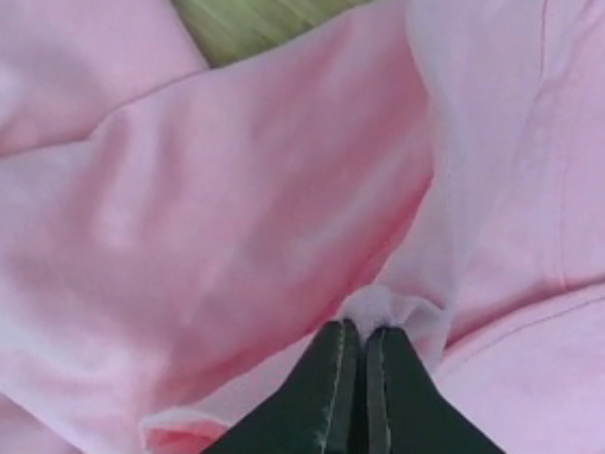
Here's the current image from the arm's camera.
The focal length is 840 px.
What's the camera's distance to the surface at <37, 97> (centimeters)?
That's 23.7 centimeters.
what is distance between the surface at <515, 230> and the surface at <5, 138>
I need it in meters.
Close to 0.152 meters.
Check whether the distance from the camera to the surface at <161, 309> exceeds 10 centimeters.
Yes.
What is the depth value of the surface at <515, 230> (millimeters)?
Approximately 260 millimeters.
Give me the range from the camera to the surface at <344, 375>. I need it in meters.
Depth: 0.113 meters.
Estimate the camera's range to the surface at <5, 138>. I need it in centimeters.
It's roughly 23.6 centimeters from the lens.
